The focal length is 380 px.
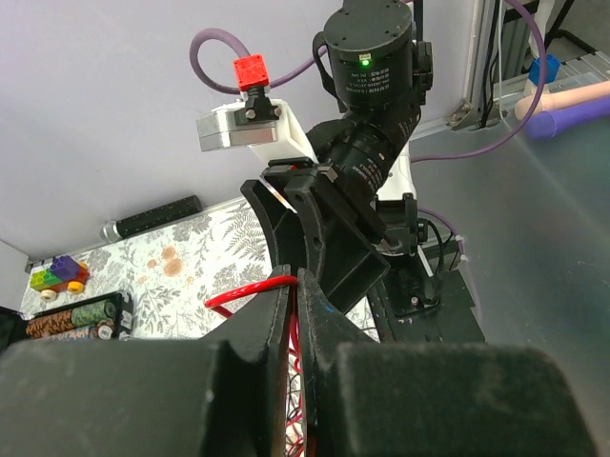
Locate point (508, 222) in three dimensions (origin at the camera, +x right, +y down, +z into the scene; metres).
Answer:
(0.343, -0.016, 0.603)

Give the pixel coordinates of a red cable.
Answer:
(243, 290)

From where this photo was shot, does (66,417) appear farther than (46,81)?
No

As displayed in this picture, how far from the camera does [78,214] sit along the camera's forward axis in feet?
2.606

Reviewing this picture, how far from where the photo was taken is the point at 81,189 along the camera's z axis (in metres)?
0.744

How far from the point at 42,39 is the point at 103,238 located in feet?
1.378

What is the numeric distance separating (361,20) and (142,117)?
0.514 meters

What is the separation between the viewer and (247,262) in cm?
69.2

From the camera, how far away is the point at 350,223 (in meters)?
0.251

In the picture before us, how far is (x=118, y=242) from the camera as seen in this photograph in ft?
2.663

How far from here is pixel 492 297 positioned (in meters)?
0.543

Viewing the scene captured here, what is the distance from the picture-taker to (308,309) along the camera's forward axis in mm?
97

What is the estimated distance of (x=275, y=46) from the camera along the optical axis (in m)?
0.589

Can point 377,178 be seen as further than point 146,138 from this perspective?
No

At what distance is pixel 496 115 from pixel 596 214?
265mm

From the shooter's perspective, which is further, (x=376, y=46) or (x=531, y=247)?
(x=531, y=247)

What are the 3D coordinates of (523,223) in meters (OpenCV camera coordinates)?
(0.363, -0.014, 0.595)

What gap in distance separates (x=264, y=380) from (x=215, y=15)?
1.976 feet
